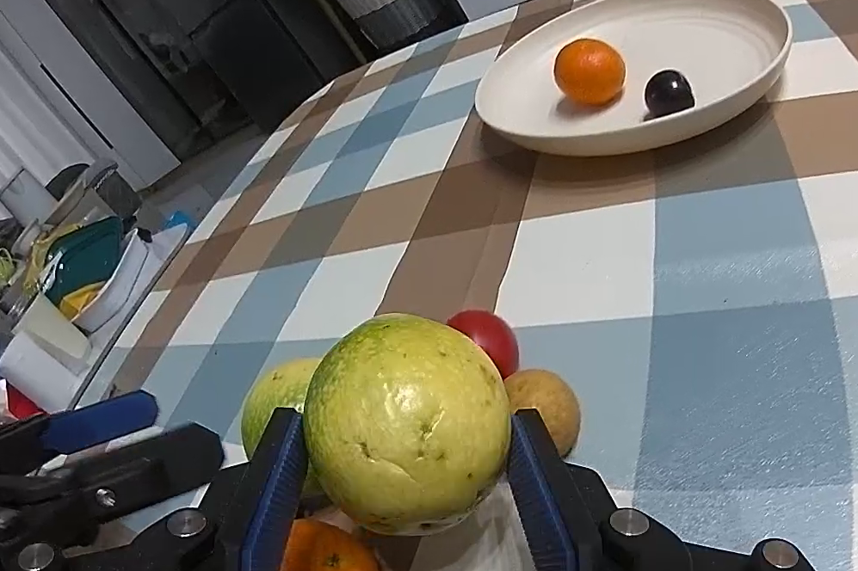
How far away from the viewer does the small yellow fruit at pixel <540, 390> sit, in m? 0.145 metres
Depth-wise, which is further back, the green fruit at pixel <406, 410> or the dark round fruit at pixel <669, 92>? the dark round fruit
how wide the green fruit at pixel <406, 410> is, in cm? 4.4 centimetres
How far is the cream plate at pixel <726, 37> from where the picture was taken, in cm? 24.6 centimetres
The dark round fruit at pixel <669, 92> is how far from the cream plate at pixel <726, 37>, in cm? 9.8 centimetres
